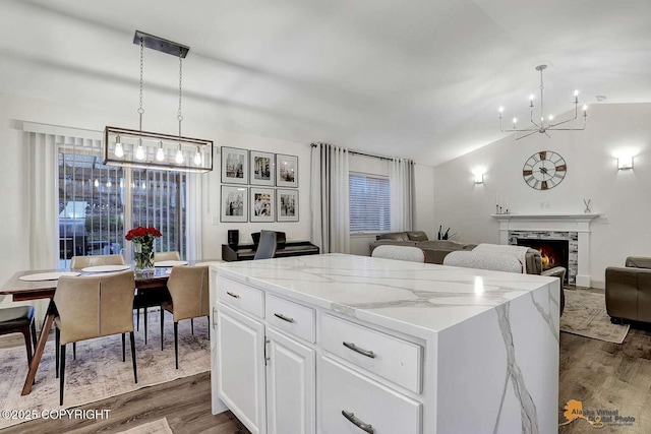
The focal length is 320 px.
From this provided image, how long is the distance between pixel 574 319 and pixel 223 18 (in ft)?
16.2

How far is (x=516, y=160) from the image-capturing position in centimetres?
671

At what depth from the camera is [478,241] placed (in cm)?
722

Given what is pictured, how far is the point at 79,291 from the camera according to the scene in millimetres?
2266

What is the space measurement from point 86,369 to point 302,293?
2.50 meters

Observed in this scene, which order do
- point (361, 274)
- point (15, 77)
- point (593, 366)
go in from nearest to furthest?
point (361, 274)
point (593, 366)
point (15, 77)

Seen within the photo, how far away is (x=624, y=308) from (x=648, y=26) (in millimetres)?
2905

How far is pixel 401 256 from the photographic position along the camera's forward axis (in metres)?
2.37

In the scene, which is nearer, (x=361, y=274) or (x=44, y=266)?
(x=361, y=274)

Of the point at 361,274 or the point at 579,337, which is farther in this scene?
the point at 579,337

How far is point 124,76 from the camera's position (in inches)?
131

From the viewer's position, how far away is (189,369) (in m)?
2.64

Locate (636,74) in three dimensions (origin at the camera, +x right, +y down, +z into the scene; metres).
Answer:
(4.13, -1.89, 4.27)

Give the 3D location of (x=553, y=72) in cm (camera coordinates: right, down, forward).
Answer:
(317, -200, 446)

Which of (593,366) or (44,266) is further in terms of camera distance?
(44,266)

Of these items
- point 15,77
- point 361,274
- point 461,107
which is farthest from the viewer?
point 461,107

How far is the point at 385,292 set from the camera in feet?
4.10

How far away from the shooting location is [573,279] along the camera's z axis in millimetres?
5867

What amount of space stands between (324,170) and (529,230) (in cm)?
428

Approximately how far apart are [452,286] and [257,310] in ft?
2.97

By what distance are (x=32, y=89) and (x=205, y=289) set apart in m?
2.88

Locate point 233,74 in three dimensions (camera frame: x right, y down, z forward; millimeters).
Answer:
(-1008, -1560, 3518)

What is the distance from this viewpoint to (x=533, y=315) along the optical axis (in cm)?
125
